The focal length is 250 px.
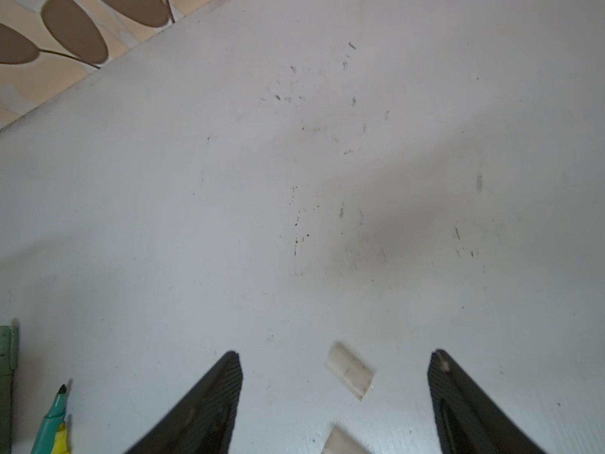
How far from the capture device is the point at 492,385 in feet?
0.527

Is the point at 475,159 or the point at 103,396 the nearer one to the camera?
the point at 475,159

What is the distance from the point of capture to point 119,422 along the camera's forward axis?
27.5 cm

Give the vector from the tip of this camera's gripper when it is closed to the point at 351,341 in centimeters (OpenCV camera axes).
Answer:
(3.0, 3.8, 10.9)

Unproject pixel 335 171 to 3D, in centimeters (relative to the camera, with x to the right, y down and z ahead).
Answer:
(3.4, -5.1, 24.4)

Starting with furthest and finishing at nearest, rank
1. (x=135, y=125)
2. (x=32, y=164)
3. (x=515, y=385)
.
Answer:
1. (x=32, y=164)
2. (x=135, y=125)
3. (x=515, y=385)

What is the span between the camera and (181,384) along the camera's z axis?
257mm

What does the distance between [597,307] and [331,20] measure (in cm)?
35.3

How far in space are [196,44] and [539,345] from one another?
19.58 inches

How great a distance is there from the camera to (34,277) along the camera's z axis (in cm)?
38.1

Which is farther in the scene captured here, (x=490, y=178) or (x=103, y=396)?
(x=103, y=396)

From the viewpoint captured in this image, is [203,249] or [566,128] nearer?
[566,128]

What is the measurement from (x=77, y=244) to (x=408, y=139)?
41.8cm

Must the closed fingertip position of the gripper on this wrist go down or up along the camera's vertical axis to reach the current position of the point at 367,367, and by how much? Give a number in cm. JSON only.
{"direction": "down", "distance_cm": 5.4}

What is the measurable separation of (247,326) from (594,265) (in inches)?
10.71

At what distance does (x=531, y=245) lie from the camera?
0.550ft

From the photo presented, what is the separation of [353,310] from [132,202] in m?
0.301

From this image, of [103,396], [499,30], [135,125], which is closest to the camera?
[499,30]

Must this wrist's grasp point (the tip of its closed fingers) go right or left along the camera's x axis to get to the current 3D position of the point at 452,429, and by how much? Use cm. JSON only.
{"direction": "right", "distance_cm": 3.5}

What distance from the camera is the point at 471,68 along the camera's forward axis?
0.702ft

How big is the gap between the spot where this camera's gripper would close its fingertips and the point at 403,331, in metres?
0.120

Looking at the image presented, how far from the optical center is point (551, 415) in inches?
5.72

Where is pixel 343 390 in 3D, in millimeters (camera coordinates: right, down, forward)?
(33, 119, 199)

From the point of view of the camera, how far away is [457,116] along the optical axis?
209 millimetres

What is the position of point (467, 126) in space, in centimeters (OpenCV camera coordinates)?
(14.5, -8.2, 20.4)

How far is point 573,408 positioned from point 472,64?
25.9 cm

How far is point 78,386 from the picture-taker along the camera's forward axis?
0.306m
